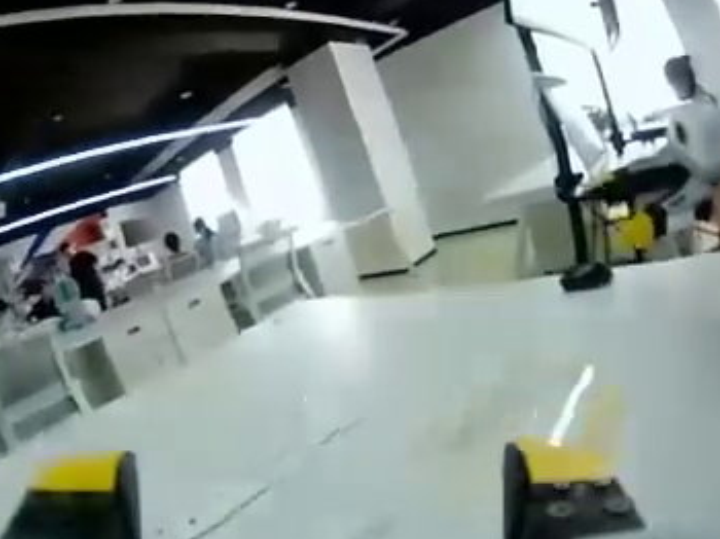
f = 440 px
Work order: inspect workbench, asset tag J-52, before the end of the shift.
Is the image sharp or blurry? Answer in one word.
Blurry
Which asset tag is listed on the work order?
J-52
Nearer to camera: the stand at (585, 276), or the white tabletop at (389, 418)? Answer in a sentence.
Of the stand at (585, 276) and the white tabletop at (389, 418), nearest the camera position is the white tabletop.
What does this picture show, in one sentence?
A tilted view over a white table between two yellow and black gripper fingers, with a room of white cabinets, bright windows and a few people in the background.
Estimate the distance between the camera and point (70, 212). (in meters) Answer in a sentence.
From where the picture was taken, point (70, 212) is about 5.45m away.
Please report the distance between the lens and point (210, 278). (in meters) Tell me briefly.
In this image, the depth of point (210, 278) is roughly 2.92m.
